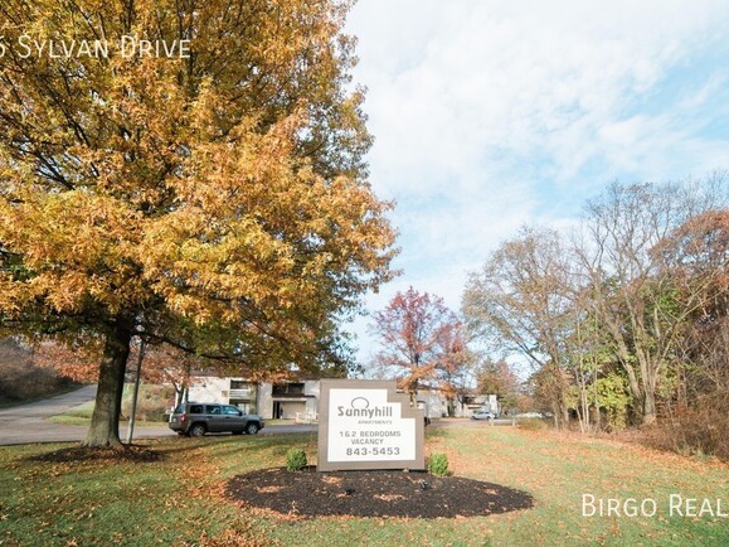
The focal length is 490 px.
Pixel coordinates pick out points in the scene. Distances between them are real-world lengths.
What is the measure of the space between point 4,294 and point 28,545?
3780 millimetres

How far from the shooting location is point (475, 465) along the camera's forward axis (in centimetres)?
1292

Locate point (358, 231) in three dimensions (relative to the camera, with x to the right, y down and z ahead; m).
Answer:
(-0.13, -0.85, 9.84)

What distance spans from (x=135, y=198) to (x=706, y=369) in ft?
79.2

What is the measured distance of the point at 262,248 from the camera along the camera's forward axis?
24.4ft

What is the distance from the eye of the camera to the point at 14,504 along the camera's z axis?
7.07m

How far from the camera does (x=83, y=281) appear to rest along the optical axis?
294 inches

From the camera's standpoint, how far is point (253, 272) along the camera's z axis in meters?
7.63

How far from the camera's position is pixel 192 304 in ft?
24.8

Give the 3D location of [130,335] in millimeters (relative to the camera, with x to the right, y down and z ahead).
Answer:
(-5889, 1568, 12406)

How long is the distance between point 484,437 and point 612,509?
46.3 ft

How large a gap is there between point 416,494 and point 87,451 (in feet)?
26.6

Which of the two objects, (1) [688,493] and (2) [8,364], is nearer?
(1) [688,493]

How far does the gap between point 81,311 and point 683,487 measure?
533 inches

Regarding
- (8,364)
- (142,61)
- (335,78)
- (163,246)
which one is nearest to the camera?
(163,246)

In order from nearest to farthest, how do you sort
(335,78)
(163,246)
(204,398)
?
(163,246) → (335,78) → (204,398)

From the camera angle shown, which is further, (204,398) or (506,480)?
(204,398)

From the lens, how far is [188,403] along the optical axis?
24040 mm

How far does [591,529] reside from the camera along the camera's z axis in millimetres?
7028

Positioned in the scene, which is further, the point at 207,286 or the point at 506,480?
the point at 506,480

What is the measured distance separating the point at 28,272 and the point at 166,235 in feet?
11.4

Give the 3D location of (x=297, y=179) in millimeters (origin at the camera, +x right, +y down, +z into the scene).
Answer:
(-1289, -1815, 9484)

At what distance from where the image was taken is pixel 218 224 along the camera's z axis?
7.71 meters
